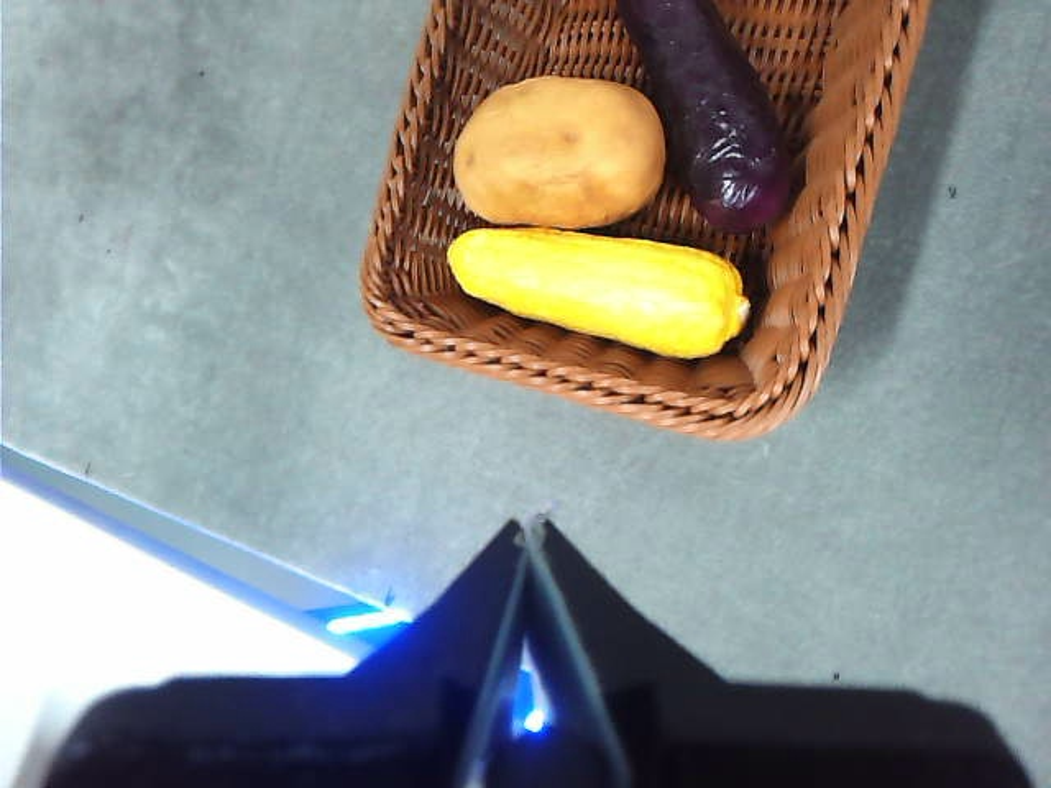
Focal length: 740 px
**Question:** Determine if the potato sits right or left of the basket @ 833,61 in the picture.
**Answer:** left

**Question:** The dark purple vegetable stays where it is. Does the potato need to be moved left or right to reach it?
**Answer:** right

**Question:** Is the potato thinner than 30 mm in width? (Y/N)
**Answer:** N

